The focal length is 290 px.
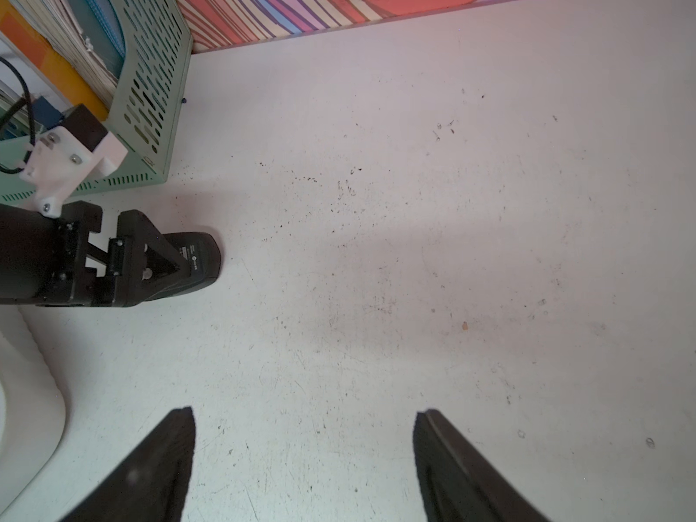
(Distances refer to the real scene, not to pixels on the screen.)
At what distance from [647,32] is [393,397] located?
1.474ft

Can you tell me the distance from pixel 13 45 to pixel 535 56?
1.649ft

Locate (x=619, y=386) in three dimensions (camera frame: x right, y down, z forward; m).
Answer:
(0.193, 0.085, 0.240)

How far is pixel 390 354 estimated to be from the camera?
253 millimetres

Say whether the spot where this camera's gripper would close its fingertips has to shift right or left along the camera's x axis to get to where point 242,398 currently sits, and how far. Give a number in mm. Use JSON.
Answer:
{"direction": "left", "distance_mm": 81}

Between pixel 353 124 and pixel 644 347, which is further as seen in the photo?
pixel 353 124

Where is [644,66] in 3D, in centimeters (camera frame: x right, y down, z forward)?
(29.9, -18.6, 34.4)

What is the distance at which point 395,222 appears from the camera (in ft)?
0.976

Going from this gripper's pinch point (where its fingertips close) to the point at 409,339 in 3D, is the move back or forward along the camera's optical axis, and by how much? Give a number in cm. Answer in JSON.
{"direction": "forward", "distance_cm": 16.2}

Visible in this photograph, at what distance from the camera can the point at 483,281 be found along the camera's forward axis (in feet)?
0.892

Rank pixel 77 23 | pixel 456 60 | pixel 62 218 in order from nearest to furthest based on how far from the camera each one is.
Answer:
1. pixel 62 218
2. pixel 77 23
3. pixel 456 60

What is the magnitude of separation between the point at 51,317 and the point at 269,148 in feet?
0.985

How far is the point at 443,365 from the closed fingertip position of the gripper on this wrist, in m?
0.179

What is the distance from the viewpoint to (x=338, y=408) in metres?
0.240

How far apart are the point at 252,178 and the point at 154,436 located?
0.297m

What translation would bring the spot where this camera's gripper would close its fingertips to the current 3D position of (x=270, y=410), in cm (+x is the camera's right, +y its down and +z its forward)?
(-5.4, 6.7, 14.7)

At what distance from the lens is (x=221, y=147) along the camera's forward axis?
349mm

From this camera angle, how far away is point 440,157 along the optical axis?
1.055 ft

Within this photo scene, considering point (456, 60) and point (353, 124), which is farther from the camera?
point (456, 60)

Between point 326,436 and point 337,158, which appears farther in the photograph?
point 337,158

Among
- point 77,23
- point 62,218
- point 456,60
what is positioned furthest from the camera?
point 456,60

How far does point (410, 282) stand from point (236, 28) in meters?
0.442

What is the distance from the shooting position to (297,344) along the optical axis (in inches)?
10.23

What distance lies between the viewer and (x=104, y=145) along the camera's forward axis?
21.2 centimetres

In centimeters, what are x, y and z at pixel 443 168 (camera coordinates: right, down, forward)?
(9.5, -8.9, 31.6)

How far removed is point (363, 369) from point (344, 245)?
0.110 metres

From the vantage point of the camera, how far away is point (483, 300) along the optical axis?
0.266m
